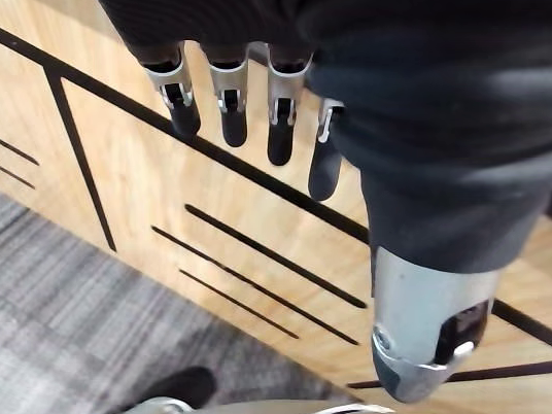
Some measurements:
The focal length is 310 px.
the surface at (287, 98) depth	5.7 inches.
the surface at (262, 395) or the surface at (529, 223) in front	The surface at (529, 223).
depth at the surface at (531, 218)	2.6 inches.
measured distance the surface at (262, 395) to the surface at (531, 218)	22.4 inches.
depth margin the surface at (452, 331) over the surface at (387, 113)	1.2 inches.
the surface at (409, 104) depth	2.1 inches.
